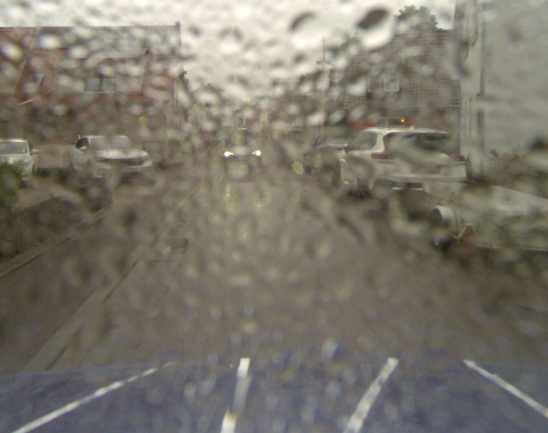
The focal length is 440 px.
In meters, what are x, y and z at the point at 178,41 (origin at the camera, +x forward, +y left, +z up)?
(24.38, 5.75, 10.35)

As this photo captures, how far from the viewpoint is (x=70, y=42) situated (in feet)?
78.1

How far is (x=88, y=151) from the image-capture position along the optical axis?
13325mm

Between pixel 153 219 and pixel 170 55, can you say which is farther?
pixel 170 55

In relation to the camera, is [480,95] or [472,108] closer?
[480,95]

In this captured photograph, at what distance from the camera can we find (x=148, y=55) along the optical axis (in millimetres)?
23364

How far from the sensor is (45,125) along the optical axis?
21.9m

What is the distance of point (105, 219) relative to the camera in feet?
25.9

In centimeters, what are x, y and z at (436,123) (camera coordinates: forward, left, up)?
(2453, -899, 524)

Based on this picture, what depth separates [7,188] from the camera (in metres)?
6.50

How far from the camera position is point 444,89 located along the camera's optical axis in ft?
80.0

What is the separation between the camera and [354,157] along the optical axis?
9897mm

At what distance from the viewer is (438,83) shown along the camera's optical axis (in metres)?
24.8

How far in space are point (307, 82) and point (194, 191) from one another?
42.6 meters

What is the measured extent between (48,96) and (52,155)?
7.05m

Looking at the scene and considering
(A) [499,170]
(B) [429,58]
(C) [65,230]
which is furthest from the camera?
(B) [429,58]

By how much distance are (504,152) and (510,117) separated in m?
0.86

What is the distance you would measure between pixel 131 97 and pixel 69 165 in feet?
21.7

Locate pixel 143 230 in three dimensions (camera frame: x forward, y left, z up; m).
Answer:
(7.43, 2.24, -0.23)

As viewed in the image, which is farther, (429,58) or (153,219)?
(429,58)

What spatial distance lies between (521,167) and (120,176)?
397 inches

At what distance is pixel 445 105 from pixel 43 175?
20016 millimetres

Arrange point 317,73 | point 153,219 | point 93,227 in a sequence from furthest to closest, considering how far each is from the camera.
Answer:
1. point 317,73
2. point 153,219
3. point 93,227
